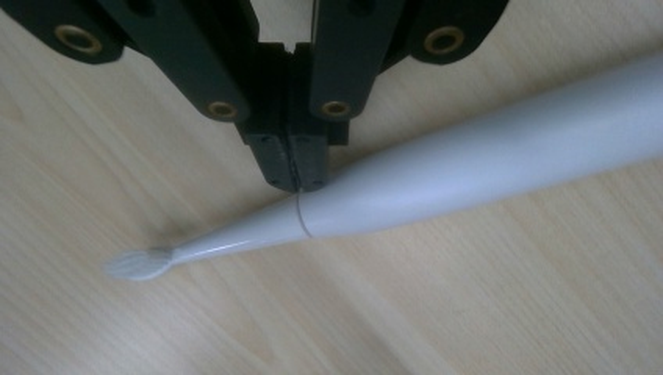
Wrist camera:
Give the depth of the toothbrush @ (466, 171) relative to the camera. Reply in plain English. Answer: About 0.099 metres.
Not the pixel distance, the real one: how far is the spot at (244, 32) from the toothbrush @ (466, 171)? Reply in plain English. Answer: ~0.070 metres
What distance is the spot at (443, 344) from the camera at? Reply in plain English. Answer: 0.137 metres or so.
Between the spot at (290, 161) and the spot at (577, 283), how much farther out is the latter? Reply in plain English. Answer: Around 0.033 metres deeper.
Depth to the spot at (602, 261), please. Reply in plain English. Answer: The spot at (602, 261) sits about 0.115 metres away.
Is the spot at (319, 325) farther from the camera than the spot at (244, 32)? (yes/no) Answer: Yes
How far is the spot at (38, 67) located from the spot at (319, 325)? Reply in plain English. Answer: It comes to 0.152 metres.
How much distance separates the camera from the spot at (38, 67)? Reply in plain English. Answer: The camera is 0.131 metres from the spot at (38, 67).
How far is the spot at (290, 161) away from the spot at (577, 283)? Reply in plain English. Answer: They're about 0.111 metres apart.
